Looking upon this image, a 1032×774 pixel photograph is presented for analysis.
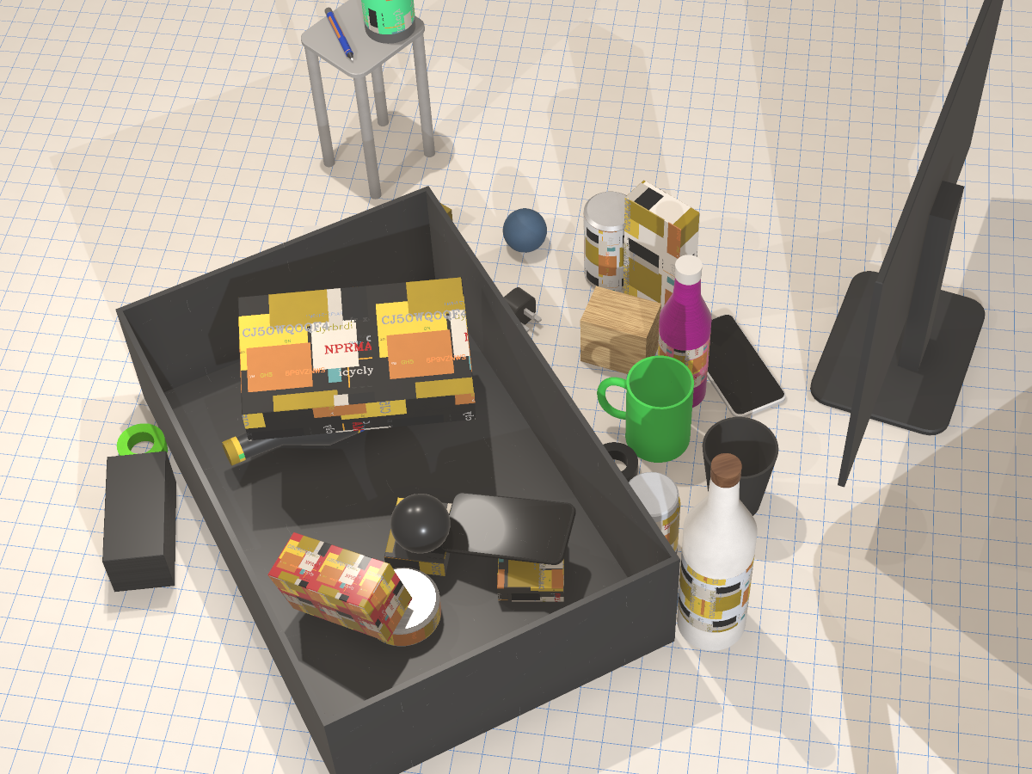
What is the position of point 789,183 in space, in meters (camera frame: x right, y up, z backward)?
(0.362, 0.268, -2.445)

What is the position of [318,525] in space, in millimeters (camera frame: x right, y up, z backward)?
(-228, -161, -2141)

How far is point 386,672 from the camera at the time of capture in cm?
202.3

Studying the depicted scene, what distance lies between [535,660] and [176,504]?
51.1 cm

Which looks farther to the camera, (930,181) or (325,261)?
(325,261)

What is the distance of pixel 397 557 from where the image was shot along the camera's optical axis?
6.821ft

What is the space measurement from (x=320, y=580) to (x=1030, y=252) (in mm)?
1017

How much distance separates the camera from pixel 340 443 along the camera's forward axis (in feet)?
7.255

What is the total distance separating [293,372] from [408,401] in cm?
13.4

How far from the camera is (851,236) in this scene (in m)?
2.385

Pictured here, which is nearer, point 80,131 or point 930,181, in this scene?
point 930,181

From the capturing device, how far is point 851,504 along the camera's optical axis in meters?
2.137

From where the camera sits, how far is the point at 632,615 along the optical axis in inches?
76.50

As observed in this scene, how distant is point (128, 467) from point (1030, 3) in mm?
1435

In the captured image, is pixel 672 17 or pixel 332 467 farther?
pixel 672 17

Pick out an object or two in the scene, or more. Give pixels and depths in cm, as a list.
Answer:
- box (139, 521): 207.7 cm
- bottle (687, 324): 210.8 cm

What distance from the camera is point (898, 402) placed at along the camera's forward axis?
7.254 ft

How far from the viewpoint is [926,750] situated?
1.948 m
